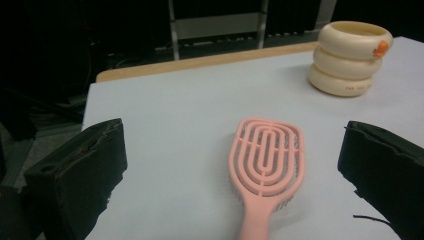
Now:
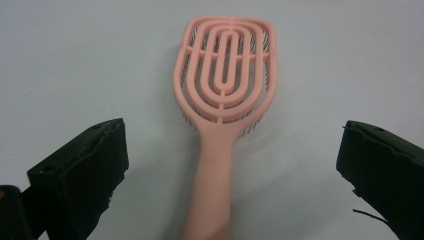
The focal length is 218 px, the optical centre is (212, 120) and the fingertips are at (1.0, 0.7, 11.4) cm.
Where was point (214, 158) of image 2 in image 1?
[255, 222]
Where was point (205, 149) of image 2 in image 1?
[248, 214]
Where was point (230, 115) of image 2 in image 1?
[268, 191]
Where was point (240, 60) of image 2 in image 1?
[277, 152]
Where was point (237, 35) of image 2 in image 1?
[274, 134]
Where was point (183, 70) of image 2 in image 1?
[235, 154]
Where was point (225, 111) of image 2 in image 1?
[264, 187]
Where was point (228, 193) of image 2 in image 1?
out of view
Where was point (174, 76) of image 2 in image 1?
[229, 158]
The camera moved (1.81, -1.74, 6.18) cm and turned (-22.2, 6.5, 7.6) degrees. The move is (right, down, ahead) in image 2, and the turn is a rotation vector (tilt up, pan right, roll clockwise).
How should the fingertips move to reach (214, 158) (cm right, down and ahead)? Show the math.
Same point in image 1: (255, 222)
Lens distortion: small
Without the rotation = (255, 222) rotated by (22.2, -6.5, -7.6) degrees = (233, 126)
Parallax in y = 126 - 158 = -32 px
Pixels from centre = 126 - 120 = 6 px
Depth = (focal length * move down - pixels from centre * move ahead) / parallax = (218 * (-1.74) - 6 * 6.18) / (-32) = (-379.32 - 37.08) / (-32) = -416.4 / (-32) = 13.0 cm
Right of the camera = (x - centre x) * depth / focal length = (214 - 212) * 13.0 / 218 = 0.1 cm
Down from the camera = (y - centre y) * depth / focal length = (158 - 120) * 13.0 / 218 = 2.3 cm
Offset = (right, down, depth) - fingertips = (0.1, 2.3, 13.0) - (1.0, 0.7, 11.4) = (-0.9, 1.6, 1.6) cm
Between the fingers? no
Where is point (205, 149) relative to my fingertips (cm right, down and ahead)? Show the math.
Same point in image 1: (248, 214)
Lens distortion: small
Without the rotation = (248, 214) rotated by (22.2, -6.5, -7.6) degrees = (227, 120)
Parallax in y = 120 - 149 = -29 px
Pixels from centre = 120 - 120 = 0 px
Depth = (focal length * move down - pixels from centre * move ahead) / parallax = (218 * (-1.74) - 0 * 6.18) / (-29) = (-379.32 - 0) / (-29) = -379.32 / (-29) = 13.1 cm
Right of the camera = (x - centre x) * depth / focal length = (205 - 212) * 13.1 / 218 = -0.4 cm
Down from the camera = (y - centre y) * depth / focal length = (149 - 120) * 13.1 / 218 = 1.7 cm
Offset = (right, down, depth) - fingertips = (-0.4, 1.7, 13.1) - (1.0, 0.7, 11.4) = (-1.4, 1.0, 1.7) cm
Between the fingers? maybe
